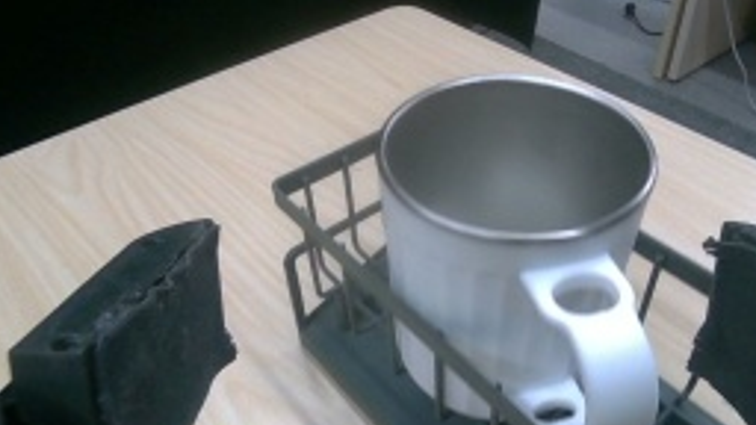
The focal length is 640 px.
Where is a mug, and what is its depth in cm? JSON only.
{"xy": [515, 154], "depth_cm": 24.7}
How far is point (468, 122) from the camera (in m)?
0.24
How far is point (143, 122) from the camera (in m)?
0.49
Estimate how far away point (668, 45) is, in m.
1.70
